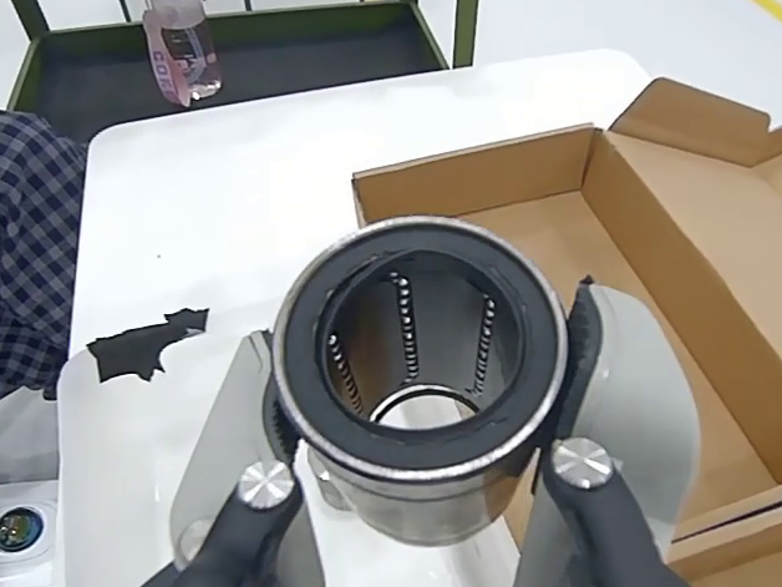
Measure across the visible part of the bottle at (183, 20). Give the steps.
True size ≈ 8.7 cm
Edge pixels: (146, 29), (206, 16)
Size in pixels = √((206 - 146)² + (29 - 16)²) = 61 px
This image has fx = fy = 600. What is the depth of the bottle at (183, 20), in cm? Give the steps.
Depth = focal length × true size / size in pixels = 600 × 8.7 / 61 = 85.6 cm
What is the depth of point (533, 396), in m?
0.10
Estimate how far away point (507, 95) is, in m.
0.62
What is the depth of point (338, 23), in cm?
102.3
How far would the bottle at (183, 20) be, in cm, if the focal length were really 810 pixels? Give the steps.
Depth = focal length × true size / size in pixels = 810 × 8.7 / 61 = 115.5 cm
